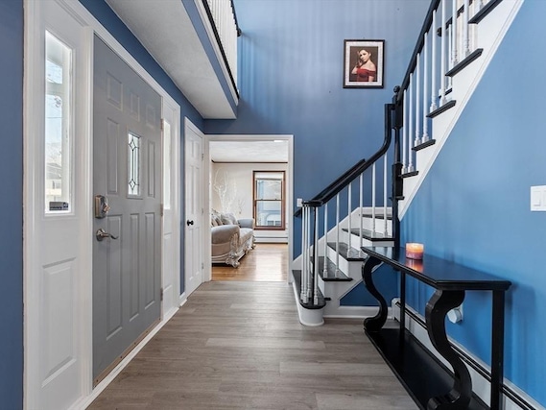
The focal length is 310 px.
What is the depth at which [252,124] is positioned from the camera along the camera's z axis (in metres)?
4.08

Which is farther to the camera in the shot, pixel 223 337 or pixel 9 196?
pixel 223 337

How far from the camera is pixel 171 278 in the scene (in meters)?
3.05

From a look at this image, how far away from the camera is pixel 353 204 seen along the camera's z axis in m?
3.86

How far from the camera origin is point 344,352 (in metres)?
2.22

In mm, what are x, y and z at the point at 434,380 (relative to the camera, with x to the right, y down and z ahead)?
(938, 1022, 1805)

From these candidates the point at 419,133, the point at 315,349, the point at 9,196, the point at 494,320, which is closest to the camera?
the point at 9,196

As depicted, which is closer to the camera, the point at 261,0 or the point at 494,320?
the point at 494,320

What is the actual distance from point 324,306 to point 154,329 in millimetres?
1464

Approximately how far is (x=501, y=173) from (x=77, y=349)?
2311mm

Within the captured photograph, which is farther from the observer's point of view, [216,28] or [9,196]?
[216,28]

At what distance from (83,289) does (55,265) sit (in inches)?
10.2

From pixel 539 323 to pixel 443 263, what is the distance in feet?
1.77

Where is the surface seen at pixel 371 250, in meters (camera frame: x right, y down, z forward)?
(0.71, 0.33, 2.25)

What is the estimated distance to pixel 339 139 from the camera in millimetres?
4005

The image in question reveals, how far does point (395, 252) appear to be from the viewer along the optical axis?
7.15 ft

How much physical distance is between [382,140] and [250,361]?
10.0ft

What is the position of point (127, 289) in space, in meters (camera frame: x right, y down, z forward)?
(-0.99, 0.57, 2.12)

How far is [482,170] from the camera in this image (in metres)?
1.66

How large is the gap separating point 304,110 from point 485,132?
2.65 m

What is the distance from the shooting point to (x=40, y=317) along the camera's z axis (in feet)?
4.44

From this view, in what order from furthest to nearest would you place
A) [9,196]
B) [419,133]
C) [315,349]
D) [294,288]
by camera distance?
1. [294,288]
2. [419,133]
3. [315,349]
4. [9,196]

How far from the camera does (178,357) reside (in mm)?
2148
